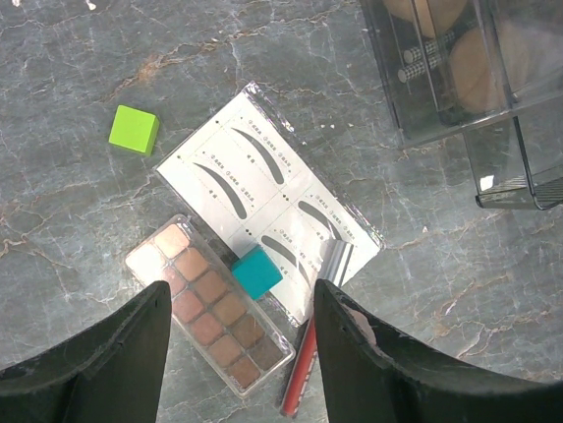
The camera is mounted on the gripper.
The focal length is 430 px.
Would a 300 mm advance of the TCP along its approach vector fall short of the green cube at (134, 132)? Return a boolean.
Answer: false
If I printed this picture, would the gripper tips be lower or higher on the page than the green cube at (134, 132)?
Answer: lower
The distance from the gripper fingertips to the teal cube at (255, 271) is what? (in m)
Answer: 0.131 m
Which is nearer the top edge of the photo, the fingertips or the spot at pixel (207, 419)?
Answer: the fingertips
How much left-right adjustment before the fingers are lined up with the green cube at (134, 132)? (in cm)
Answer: left 6.8 cm
